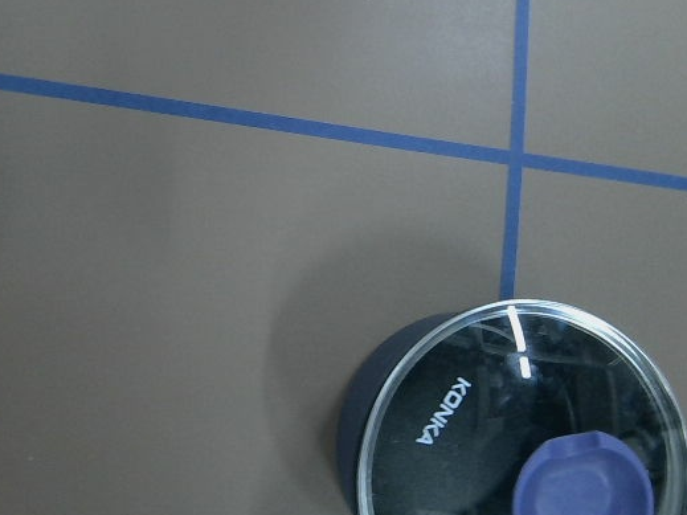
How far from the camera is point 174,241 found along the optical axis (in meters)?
0.37

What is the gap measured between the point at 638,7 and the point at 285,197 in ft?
0.97

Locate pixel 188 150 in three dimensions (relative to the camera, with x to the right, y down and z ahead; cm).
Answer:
(-9.7, -6.7, 38.0)

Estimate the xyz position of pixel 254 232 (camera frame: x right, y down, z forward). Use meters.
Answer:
(-0.056, -0.016, 0.383)

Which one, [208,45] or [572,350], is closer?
[572,350]

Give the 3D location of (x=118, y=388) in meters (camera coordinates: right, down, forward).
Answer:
(-0.133, 0.077, 0.361)

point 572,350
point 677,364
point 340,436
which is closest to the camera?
point 572,350

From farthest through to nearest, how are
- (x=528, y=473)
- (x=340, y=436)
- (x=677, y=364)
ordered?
(x=677, y=364) > (x=340, y=436) > (x=528, y=473)

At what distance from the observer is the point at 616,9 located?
0.44 meters

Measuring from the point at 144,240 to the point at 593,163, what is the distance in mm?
305

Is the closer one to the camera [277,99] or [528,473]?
[528,473]

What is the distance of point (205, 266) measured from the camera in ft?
1.23

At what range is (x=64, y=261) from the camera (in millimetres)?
361

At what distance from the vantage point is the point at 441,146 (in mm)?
411

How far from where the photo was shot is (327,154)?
39.6 cm

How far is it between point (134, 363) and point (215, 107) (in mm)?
165

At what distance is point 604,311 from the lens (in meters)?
0.42

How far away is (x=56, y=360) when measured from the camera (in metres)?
0.35

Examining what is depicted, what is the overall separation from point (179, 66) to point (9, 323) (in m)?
0.19

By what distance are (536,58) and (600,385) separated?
0.739ft

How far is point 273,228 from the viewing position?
385 mm

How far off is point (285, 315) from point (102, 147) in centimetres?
15.3
